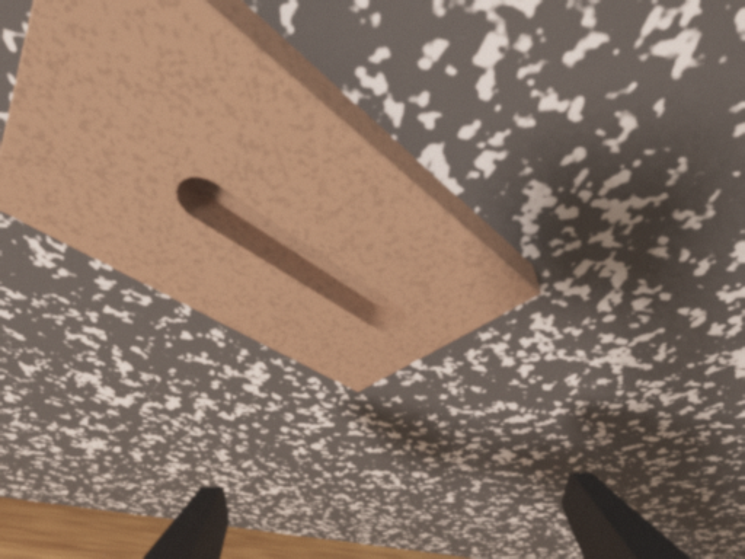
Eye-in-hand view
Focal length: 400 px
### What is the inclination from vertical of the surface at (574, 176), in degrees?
90 degrees

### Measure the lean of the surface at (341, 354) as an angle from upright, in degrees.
90 degrees

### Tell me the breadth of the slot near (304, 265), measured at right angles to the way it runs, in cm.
1.2 cm

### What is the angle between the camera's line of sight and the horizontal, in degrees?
45 degrees

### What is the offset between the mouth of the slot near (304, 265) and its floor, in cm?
0.9 cm

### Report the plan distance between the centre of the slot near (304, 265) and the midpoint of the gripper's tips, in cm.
5.2 cm

